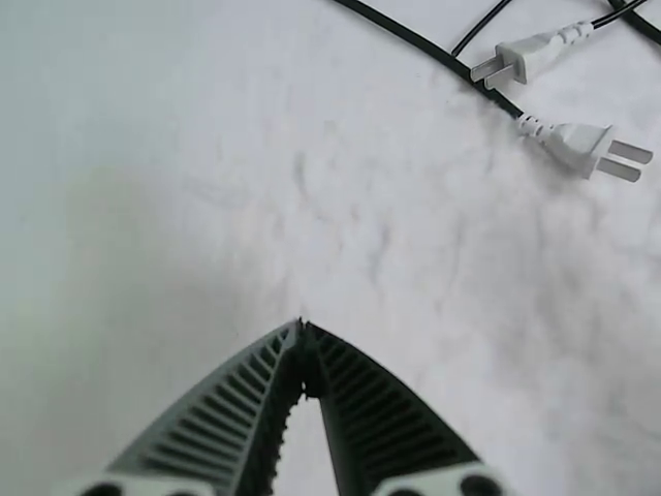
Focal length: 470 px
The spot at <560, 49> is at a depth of 7 in.
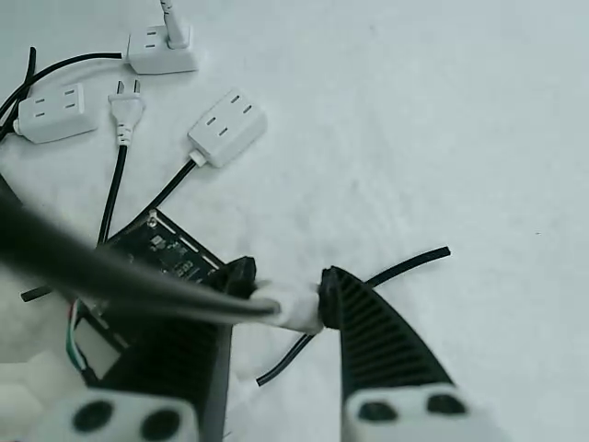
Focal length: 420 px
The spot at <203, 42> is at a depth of 13 in.
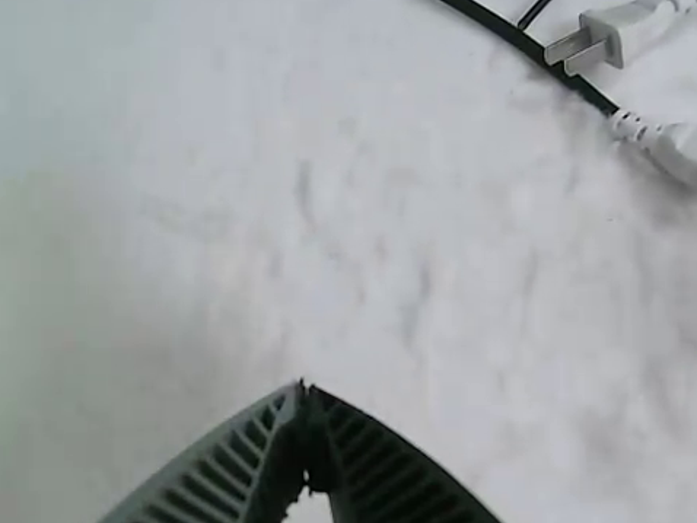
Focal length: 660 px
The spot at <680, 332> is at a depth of 7 in.
